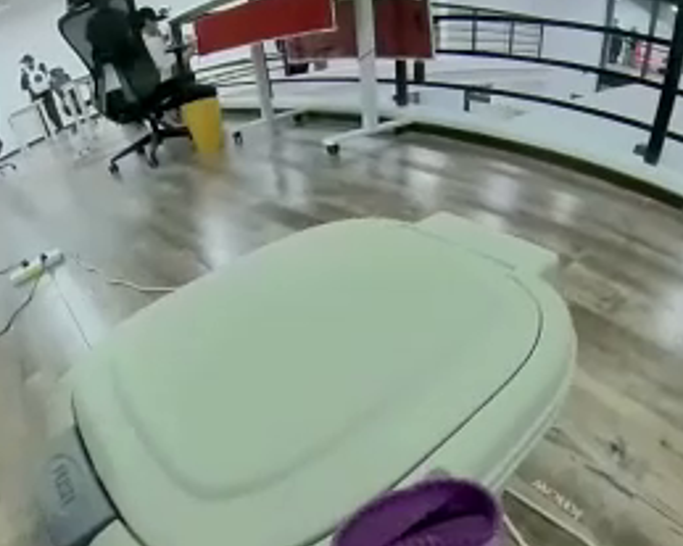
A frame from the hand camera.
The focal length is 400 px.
What's the camera's distance to the point at [98, 302]? Tell me briefly.
=> Roughly 1.13m.
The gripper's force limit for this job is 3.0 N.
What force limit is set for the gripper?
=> 3.0 N
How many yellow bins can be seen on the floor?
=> Just one
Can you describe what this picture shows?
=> A pale green, rounded lidded object sits in front on a wood-look floor with something purple at the bottom edge, while an office chair, a yellow bin, tables and dark railings are in the background.
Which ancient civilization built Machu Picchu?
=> Machu Picchu was built by the Inca.
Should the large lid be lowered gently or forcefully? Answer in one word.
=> Gently
